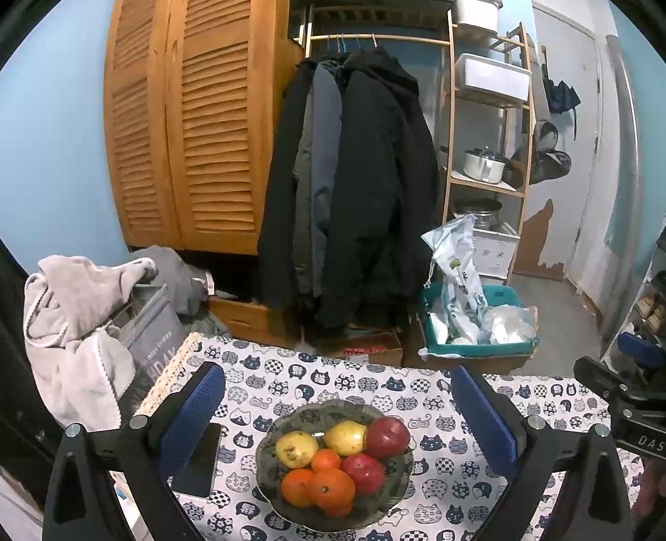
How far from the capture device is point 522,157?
2.445 ft

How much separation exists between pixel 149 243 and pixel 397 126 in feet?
3.24

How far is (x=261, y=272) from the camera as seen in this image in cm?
78.0

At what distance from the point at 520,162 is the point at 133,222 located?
58.56 inches

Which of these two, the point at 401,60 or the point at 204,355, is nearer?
the point at 204,355

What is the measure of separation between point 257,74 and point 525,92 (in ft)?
2.53

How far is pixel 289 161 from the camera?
0.65 m

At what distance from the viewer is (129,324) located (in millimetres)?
454

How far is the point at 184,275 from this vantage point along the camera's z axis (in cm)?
80.6

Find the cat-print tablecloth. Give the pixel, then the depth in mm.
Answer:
(441, 465), 336 mm

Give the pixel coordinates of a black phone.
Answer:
[197, 461]

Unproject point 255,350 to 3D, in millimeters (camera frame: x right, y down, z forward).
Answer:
(-172, 177, 572)

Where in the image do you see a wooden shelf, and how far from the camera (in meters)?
(490,131), 0.889 meters

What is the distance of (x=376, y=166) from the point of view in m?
0.61

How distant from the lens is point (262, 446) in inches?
14.06

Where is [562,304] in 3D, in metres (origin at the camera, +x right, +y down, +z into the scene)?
(1.500, 0.200, 1.315)

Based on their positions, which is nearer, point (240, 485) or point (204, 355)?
point (240, 485)

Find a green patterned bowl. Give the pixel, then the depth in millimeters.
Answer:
(378,500), 309 millimeters

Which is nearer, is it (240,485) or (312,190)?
(240,485)

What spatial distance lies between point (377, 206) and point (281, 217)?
0.25 metres

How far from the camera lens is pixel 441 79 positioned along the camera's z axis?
0.80 meters
